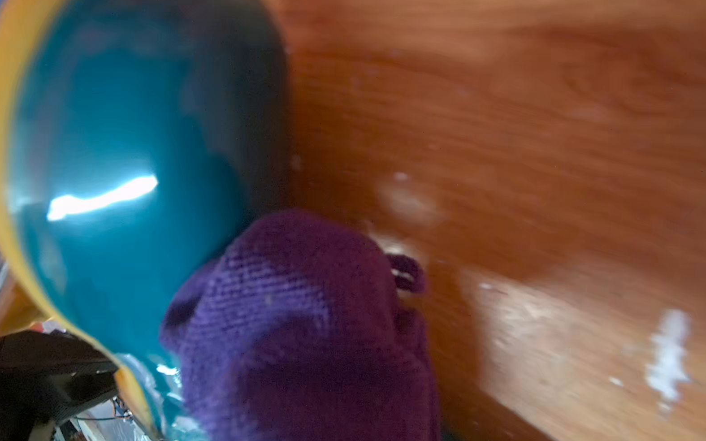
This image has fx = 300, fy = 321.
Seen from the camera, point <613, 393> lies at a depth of 4 inches.
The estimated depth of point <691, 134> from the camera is 3 inches.
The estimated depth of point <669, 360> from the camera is 3 inches.
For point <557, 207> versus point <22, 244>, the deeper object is point <557, 207>.
